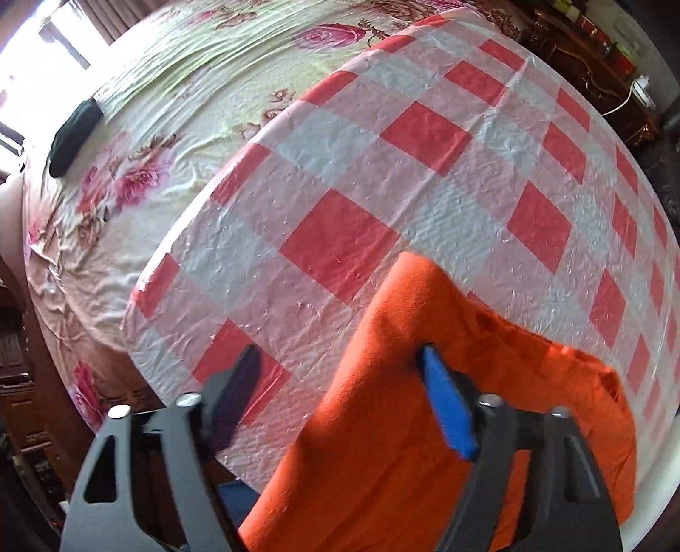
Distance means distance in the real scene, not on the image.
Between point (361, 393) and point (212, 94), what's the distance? I'd say 51.1 centimeters.
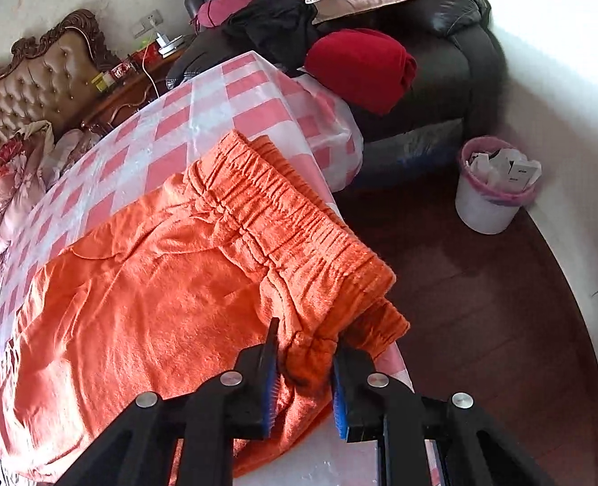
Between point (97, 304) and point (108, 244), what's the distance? I'd say 5.3 centimeters.
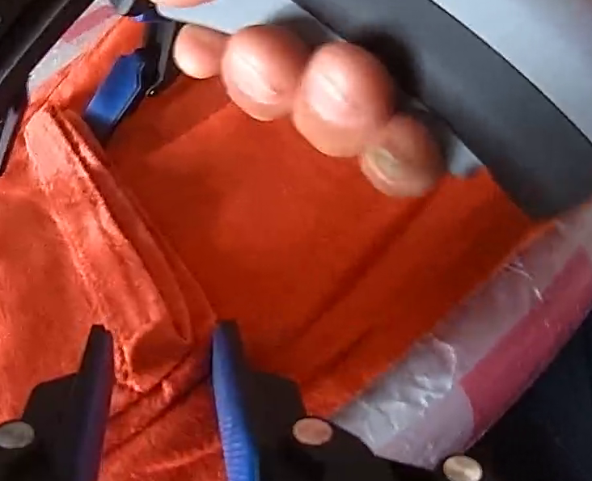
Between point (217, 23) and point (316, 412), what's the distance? I'd say 9.0 centimeters.
